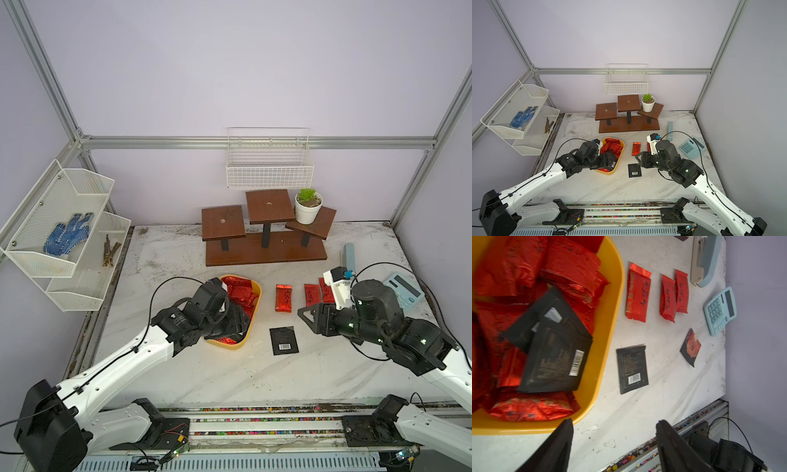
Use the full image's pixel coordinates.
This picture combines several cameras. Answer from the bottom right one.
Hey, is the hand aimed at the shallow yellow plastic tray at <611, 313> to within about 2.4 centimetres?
no
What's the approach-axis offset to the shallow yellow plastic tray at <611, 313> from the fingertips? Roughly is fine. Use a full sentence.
The shallow yellow plastic tray at <611, 313> lies ahead of the gripper tips, along the gripper axis, by 5 inches.
